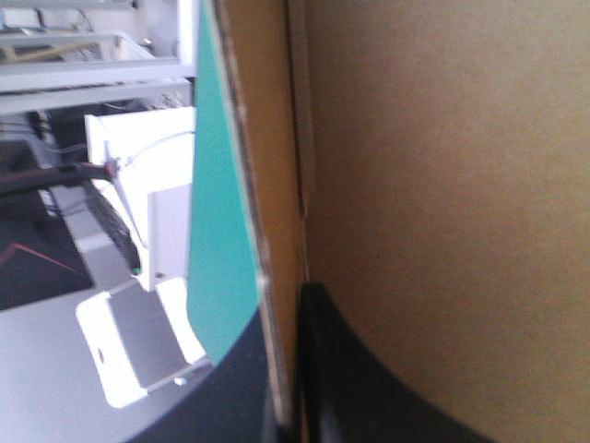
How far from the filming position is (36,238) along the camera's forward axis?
1480 mm

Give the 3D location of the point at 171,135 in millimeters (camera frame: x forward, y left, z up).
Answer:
(1534, 401, 214)

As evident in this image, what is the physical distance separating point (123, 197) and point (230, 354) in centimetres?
149.1

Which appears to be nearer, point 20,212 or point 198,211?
point 198,211

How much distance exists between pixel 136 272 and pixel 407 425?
1.552 meters

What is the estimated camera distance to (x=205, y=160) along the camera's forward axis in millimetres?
468

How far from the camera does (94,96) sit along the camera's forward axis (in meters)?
1.366

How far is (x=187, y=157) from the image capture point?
1450mm

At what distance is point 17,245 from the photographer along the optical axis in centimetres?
142.2

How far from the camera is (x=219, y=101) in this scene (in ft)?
1.354

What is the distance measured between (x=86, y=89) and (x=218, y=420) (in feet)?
4.789

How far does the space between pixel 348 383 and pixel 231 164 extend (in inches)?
14.31

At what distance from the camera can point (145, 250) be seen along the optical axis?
56.16 inches

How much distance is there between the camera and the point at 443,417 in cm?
6.3

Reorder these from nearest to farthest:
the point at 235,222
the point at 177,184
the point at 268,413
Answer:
1. the point at 268,413
2. the point at 235,222
3. the point at 177,184

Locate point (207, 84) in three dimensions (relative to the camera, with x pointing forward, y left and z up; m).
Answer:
(0.421, 0.077, 0.106)

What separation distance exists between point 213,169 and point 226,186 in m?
0.026

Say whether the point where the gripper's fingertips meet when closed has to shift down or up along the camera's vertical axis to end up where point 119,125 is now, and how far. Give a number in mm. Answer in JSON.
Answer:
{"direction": "up", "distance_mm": 282}

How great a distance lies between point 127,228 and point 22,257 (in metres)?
0.318

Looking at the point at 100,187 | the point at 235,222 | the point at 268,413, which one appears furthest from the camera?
the point at 100,187

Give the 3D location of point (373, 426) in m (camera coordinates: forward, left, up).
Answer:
(0.061, -0.011, -0.030)

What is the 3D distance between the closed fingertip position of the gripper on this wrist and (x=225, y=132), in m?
0.319

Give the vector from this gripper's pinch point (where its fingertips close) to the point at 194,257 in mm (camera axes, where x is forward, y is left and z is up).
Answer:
(438, 119, -41)

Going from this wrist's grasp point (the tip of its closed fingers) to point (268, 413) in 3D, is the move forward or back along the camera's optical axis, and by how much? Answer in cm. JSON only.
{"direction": "back", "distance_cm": 5.5}

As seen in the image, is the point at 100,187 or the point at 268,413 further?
the point at 100,187

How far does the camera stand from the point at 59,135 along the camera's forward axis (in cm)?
190.0
